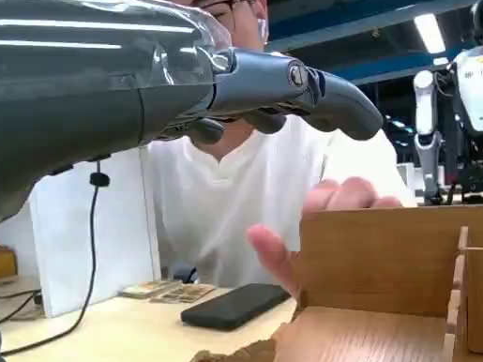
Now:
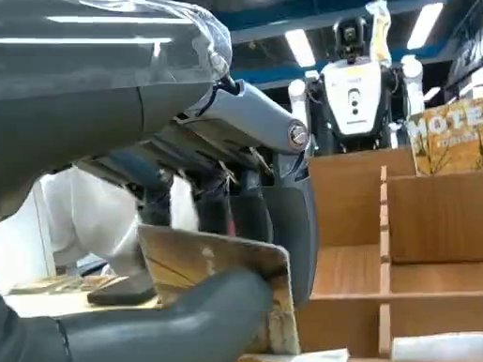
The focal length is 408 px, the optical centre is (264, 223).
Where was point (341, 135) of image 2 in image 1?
[473, 132]
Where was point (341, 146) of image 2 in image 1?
[473, 144]
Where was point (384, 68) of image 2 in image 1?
out of view
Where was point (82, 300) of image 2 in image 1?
[177, 316]
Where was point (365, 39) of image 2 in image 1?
out of view
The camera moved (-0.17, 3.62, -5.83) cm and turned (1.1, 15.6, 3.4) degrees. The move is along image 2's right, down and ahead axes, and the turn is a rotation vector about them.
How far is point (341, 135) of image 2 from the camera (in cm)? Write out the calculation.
Match in image 1: (473, 132)
Lens distortion: small
Without the rotation = (473, 132) rotated by (-1.1, -15.6, -3.4) degrees = (342, 140)
Parallax in y = 140 − 135 = 5 px, too small to triangulate
Depth by eye ≈ 200.7 cm
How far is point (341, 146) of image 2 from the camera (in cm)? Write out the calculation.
Match in image 1: (473, 144)
Lens distortion: small
Without the rotation = (473, 144) rotated by (-1.1, -15.6, -3.4) degrees = (343, 151)
Parallax in y = 151 − 146 = 5 px, too small to triangulate
Depth by eye ≈ 207.9 cm
